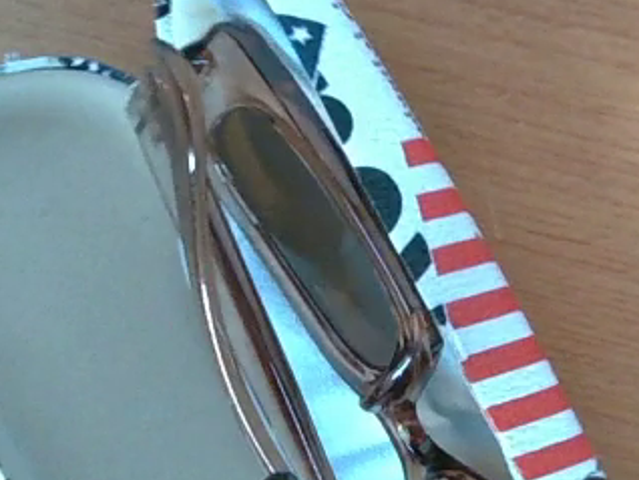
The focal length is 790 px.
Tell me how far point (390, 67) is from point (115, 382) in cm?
7.6

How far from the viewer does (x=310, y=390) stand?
0.447 ft

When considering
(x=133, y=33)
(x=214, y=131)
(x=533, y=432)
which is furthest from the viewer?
(x=133, y=33)

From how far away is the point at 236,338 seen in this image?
0.452 feet

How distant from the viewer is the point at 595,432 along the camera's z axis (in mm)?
149

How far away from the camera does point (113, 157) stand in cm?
15.3

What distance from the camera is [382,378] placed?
122mm

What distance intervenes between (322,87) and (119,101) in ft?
0.205

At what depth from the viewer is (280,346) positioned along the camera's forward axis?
5.38 inches

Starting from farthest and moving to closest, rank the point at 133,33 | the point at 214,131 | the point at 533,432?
the point at 133,33 → the point at 214,131 → the point at 533,432

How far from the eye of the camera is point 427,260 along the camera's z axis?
0.354ft

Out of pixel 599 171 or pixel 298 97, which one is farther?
pixel 599 171

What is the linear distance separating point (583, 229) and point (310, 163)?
56 millimetres

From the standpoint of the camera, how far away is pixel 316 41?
10.9 cm

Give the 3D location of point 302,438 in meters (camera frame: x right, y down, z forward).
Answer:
(-0.003, 0.034, 0.137)

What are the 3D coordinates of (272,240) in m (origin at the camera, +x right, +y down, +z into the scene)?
(-0.007, 0.000, 0.130)

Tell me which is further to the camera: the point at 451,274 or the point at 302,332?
the point at 302,332

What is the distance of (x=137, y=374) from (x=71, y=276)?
0.021 metres

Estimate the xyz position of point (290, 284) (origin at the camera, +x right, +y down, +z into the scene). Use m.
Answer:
(-0.004, 0.007, 0.131)

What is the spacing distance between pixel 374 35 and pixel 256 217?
0.045 m

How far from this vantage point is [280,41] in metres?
0.113

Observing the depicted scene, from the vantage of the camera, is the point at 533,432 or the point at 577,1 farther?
the point at 577,1

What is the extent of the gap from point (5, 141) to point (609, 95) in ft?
0.355
